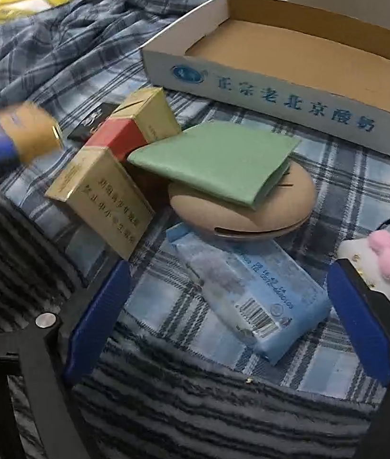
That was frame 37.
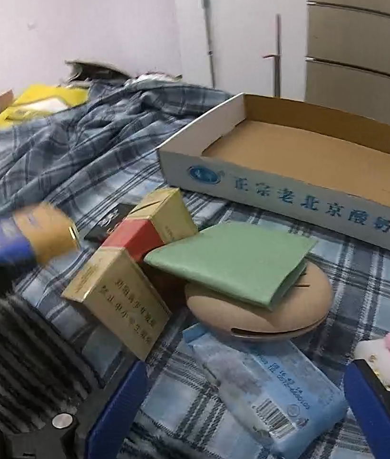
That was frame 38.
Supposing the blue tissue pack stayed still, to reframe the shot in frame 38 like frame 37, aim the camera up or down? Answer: down
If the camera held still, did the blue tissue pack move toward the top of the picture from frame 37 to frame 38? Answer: no
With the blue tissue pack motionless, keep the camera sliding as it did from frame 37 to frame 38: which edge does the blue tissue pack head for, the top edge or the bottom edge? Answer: the bottom edge
